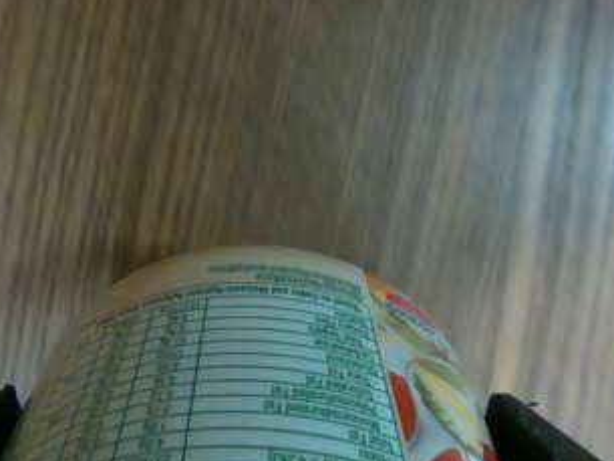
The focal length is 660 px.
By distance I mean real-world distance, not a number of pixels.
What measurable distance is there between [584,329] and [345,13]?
7.9 centimetres

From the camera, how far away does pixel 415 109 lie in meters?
0.129

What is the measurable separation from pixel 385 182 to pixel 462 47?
3.0cm

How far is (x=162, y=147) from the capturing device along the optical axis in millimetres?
124

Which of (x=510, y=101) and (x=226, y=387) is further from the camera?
(x=510, y=101)

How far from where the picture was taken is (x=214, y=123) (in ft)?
0.409

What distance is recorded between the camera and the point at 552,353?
138mm

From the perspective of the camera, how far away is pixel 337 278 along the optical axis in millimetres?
93

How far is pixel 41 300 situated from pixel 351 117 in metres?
0.070

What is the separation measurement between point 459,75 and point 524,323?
51mm

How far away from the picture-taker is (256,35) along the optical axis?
124 mm

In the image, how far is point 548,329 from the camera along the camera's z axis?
137 mm

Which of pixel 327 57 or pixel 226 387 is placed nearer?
pixel 226 387

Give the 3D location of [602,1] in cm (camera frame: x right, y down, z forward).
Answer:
(5.8, -4.5, 13.1)

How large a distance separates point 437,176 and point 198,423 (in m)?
0.079

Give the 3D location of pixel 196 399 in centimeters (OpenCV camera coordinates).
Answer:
(-1.2, 1.8, 7.1)

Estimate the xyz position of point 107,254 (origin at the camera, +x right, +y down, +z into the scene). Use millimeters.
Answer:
(-39, 5, 125)

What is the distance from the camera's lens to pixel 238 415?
69 mm

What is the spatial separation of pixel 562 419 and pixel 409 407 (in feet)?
0.245

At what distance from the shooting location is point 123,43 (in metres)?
0.121

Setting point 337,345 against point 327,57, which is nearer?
point 337,345
